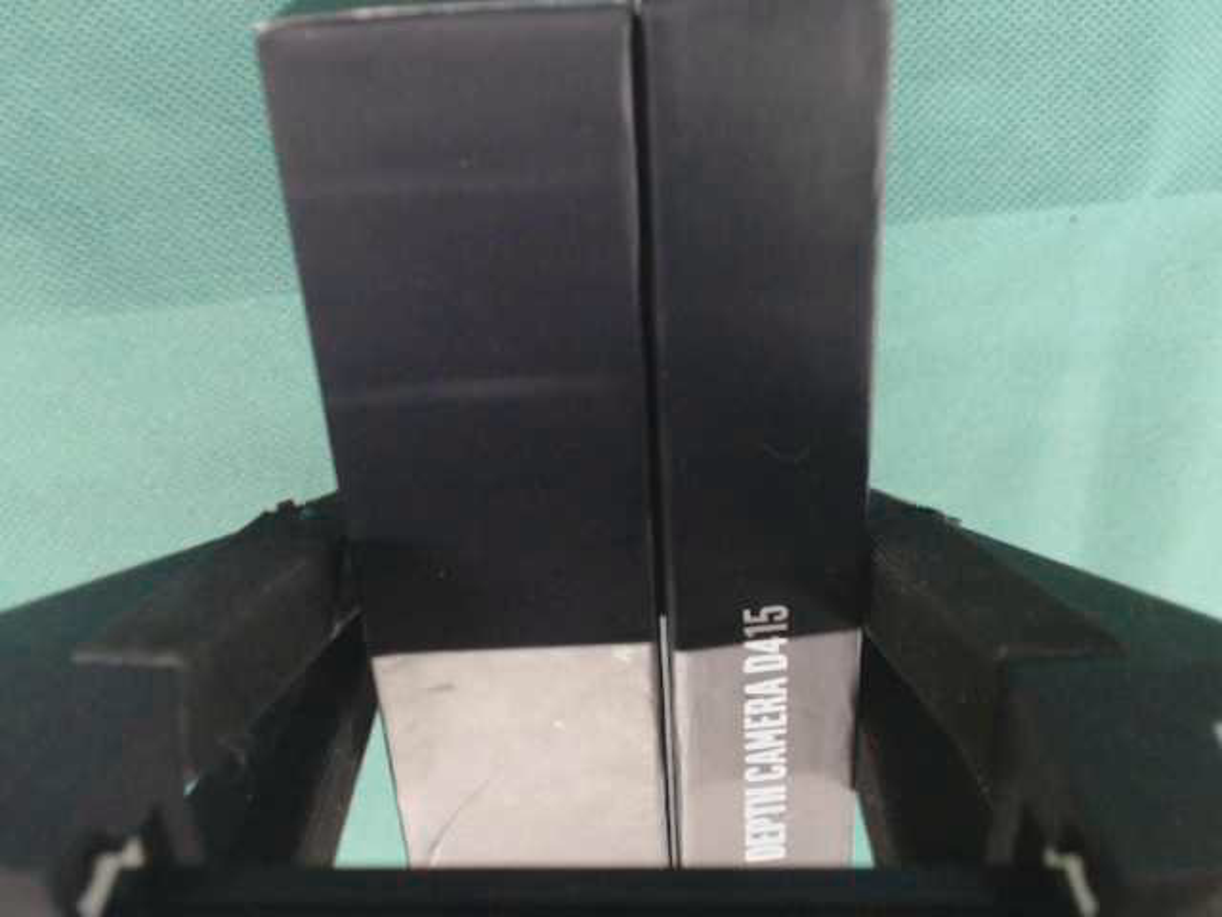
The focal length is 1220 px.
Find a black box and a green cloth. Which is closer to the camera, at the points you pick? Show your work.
Black box: at (455, 142), depth ≈ 10.3 cm
Green cloth: at (1051, 373), depth ≈ 22.8 cm
Compare the depths: 10.3 < 22.8
Closer: black box
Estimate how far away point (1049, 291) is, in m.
0.220
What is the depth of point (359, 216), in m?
0.106
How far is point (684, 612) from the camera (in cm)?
12.6
